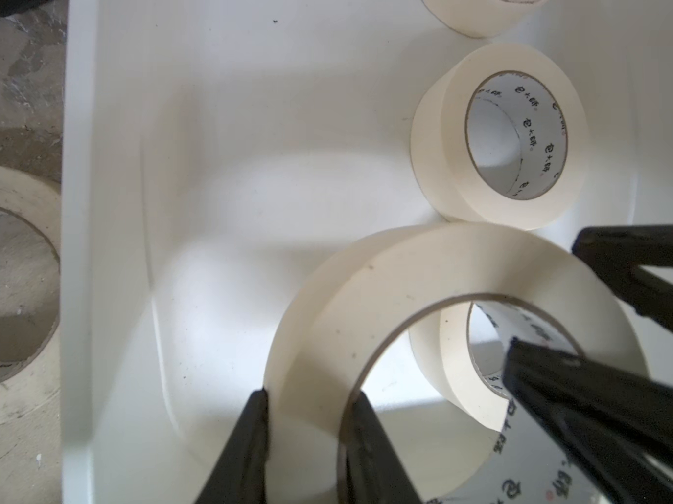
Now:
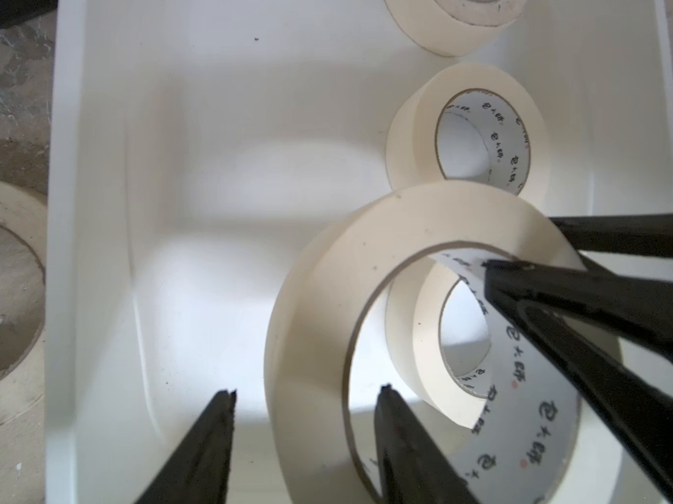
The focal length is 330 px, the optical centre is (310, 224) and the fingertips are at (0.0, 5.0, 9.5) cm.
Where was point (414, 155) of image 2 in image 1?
[444, 151]
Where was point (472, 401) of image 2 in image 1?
[500, 403]
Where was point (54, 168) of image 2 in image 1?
[66, 175]
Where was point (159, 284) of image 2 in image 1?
[177, 280]
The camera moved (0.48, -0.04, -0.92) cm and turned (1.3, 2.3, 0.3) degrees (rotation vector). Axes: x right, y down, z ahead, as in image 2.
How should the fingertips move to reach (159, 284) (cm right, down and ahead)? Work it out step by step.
Same point in image 1: (177, 280)
Lens distortion: small
Corrected for the turn = (177, 280) rotated by (-1.3, -2.3, -0.3) degrees = (161, 290)
Parallax in y = 290 − 284 = 6 px, too small to triangulate
Depth ≈ 19.8 cm
Right of the camera ≈ -9.1 cm
Down from the camera ≈ 3.4 cm
Offset = (right, down, depth) − fingertips = (-9.1, 3.4, 19.8) − (0.0, 5.0, 9.5) = (-9.1, -1.6, 10.3) cm
Would the fingertips close on that exact spot? no
